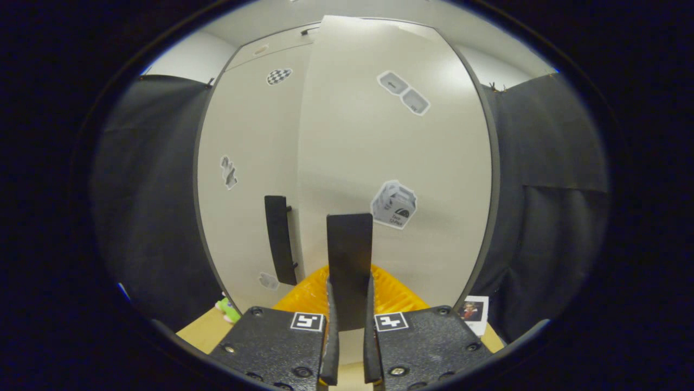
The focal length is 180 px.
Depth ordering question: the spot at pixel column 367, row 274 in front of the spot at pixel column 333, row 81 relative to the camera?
yep

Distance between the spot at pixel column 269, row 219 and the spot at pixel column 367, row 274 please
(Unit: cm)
11.0

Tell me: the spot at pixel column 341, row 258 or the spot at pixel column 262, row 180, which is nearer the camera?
spot at pixel column 341, row 258

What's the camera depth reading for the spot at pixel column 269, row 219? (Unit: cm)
15.9

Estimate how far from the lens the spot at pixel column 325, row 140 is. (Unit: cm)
14.6

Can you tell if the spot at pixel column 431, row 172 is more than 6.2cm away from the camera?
yep

